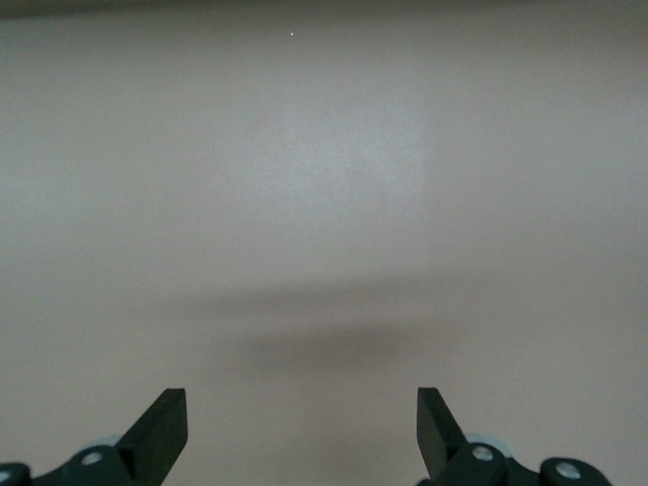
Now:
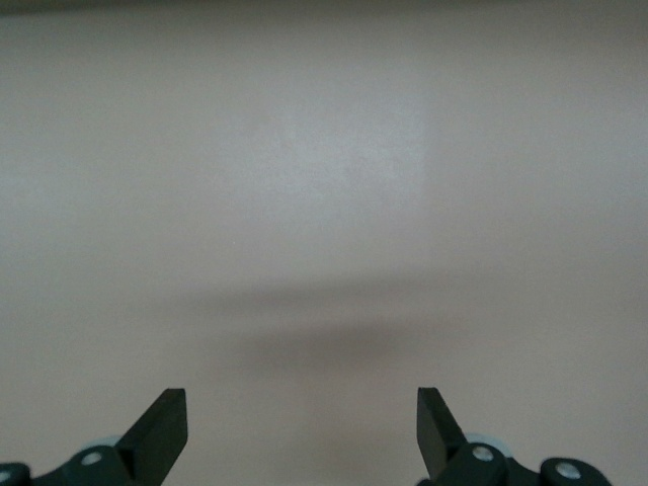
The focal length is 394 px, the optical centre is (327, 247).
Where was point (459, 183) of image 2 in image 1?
[458, 185]
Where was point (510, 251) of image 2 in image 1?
[510, 253]
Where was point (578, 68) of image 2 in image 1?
[577, 71]
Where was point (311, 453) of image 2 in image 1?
[311, 454]
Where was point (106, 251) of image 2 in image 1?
[108, 253]
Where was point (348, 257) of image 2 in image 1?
[348, 259]
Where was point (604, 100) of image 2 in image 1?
[603, 103]
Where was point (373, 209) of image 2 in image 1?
[373, 210]
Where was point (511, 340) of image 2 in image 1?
[511, 342]
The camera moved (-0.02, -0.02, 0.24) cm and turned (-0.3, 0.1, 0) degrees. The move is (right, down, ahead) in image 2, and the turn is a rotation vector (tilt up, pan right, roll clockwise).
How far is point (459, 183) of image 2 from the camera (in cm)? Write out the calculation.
In image 1: (458, 185)
Lens distortion: small
Without the rotation = (458, 185) rotated by (0.3, -0.1, 0) degrees = (457, 183)
Shift in x = 457 - 459 = -2 px, too small to triangulate
Estimated depth ~ 55.3 cm
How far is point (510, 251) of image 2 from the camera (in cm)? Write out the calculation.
In image 1: (510, 253)
Lens distortion: small
Without the rotation = (510, 253) rotated by (0.3, -0.1, 0) degrees = (509, 251)
Shift in x = 509 - 510 = -1 px, too small to triangulate
Estimated depth ~ 56.0 cm
